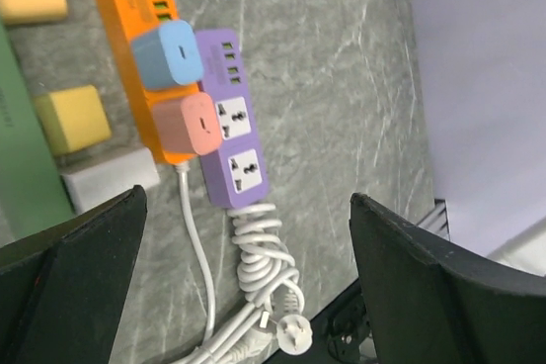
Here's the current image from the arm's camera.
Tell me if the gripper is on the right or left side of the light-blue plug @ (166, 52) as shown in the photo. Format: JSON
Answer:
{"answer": "right"}
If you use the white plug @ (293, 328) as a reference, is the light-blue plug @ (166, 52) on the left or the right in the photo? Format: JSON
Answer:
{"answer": "left"}
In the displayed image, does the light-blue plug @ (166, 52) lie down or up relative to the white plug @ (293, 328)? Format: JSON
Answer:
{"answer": "up"}
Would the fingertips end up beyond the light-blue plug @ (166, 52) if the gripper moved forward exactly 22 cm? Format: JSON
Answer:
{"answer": true}
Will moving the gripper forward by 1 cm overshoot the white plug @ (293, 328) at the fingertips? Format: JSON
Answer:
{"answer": false}
